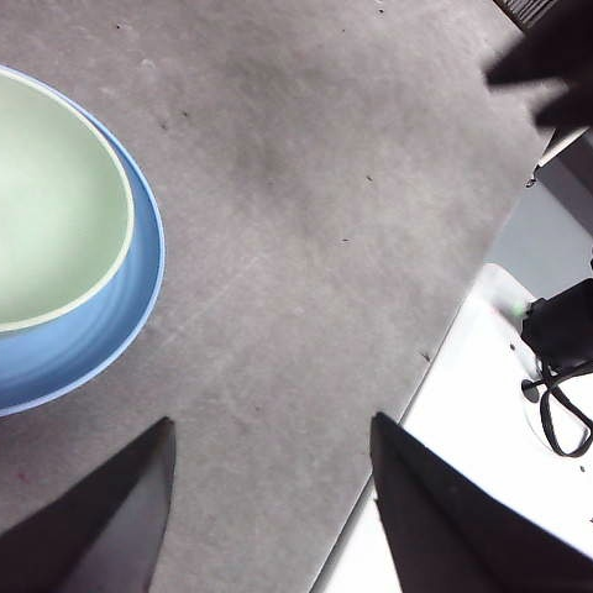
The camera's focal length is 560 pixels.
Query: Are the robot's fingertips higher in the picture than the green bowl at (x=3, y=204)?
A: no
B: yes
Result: A
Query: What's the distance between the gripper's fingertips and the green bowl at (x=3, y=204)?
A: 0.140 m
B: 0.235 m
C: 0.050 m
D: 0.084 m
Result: B
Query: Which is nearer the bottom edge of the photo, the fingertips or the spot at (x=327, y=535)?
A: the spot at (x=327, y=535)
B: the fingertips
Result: A
